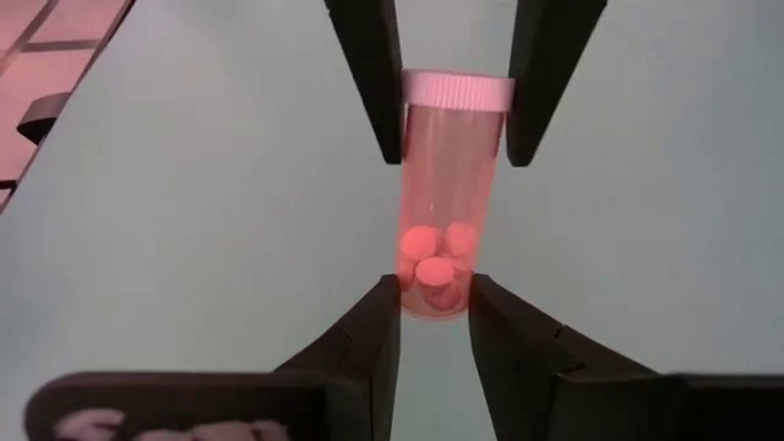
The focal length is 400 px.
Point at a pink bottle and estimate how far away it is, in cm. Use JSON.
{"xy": [458, 102], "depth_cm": 8.4}
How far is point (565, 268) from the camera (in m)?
0.184
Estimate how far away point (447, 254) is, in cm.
10.0
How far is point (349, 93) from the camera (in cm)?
25.4
